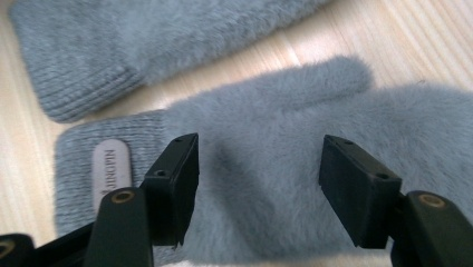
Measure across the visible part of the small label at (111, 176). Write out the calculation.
Real span ≈ 1.8 cm
Endpoints: (92, 176), (131, 176)
Span in the image = 131 - 92 = 39 px
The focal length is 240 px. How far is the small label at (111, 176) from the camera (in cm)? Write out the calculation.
Depth = focal length · real span / span in the image = 240 · 1.8 / 39 = 11.1 cm
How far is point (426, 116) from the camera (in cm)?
10.9
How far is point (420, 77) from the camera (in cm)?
13.5
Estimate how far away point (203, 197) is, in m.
0.112
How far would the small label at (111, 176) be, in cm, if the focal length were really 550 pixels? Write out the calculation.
Depth = focal length · real span / span in the image = 550 · 1.8 / 39 = 25.4 cm
